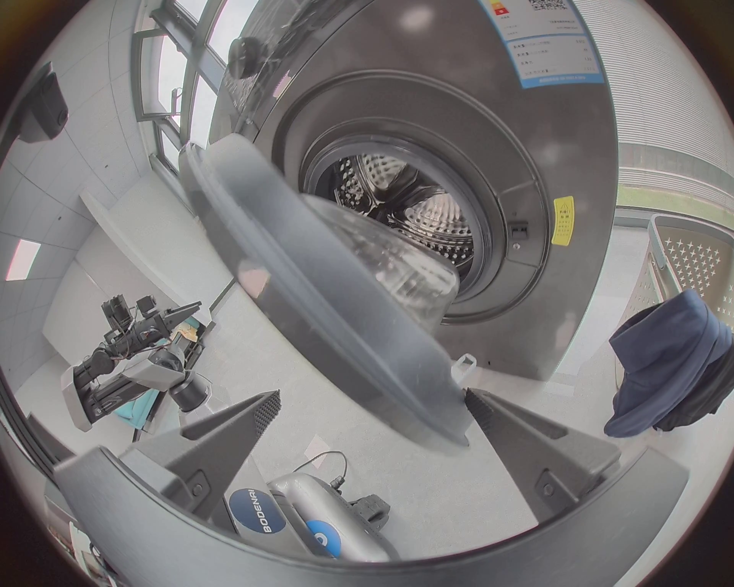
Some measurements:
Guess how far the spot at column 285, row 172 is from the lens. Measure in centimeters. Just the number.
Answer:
28.7
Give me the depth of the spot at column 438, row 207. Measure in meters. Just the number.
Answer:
0.519
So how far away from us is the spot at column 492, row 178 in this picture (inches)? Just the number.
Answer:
5.9
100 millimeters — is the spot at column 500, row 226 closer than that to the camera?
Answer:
No.
